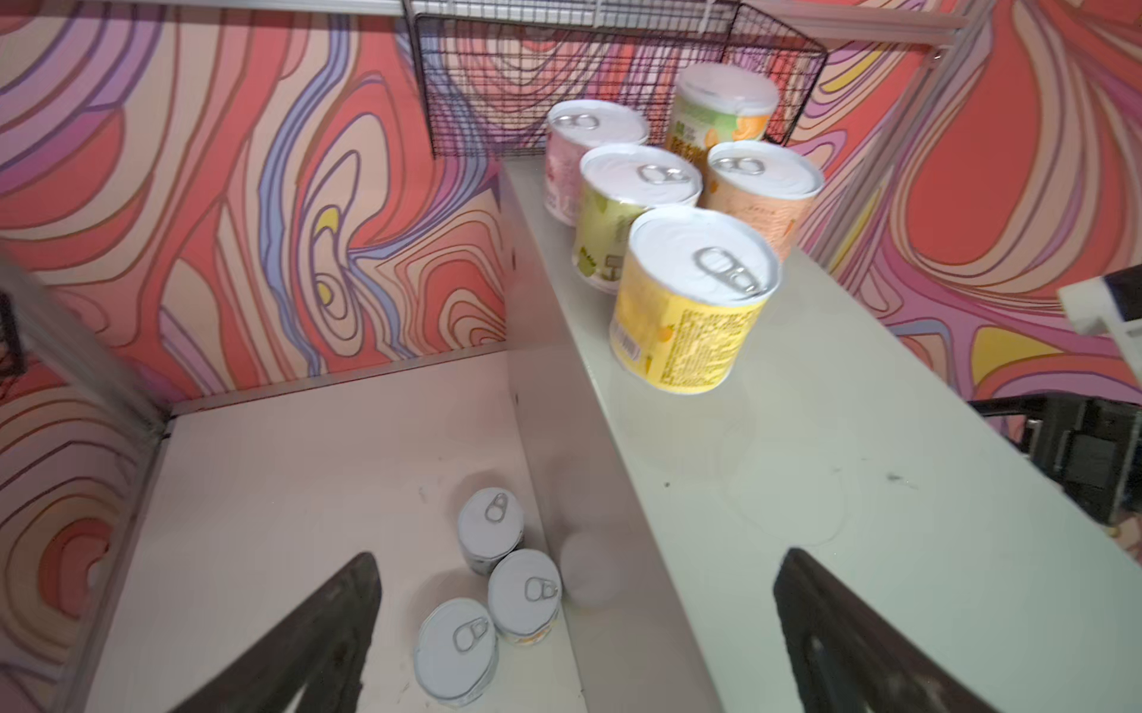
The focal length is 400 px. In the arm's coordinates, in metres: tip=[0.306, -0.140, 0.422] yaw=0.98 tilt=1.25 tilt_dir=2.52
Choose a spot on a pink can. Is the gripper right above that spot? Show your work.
Pink can: at (584, 122)
Spot straight below the gripper: (550, 646)
Error right in the picture ≈ 0.010 m
Error up in the picture ≈ 0.285 m
Picture right, in the arm's axes = (cos(yaw), sin(yaw)) = (cos(0.98), sin(0.98)) = (0.557, 0.830)
Picture up, in the arm's axes = (-sin(yaw), cos(yaw)) = (-0.830, 0.557)
Move = error right × picture right + error up × picture up = 0.010 × (0.557, 0.830) + 0.285 × (-0.830, 0.557) = (-0.231, 0.167) m
Goal = tip + move = (0.306, -0.140) + (-0.231, 0.167) = (0.075, 0.027) m
Length of the move = √((-0.231)² + 0.167²) = 0.285 m
Lined up (within 0.02 m)? 0.285 ≥ 0.02, so no
